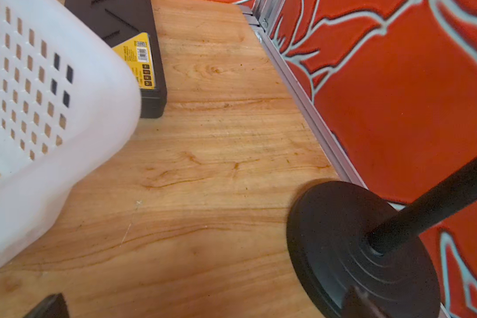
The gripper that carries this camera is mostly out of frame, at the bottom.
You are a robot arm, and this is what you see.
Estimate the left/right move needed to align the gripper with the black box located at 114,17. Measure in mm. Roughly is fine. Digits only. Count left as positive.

97

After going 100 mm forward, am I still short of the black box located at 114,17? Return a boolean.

true

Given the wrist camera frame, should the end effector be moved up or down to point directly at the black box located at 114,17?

up

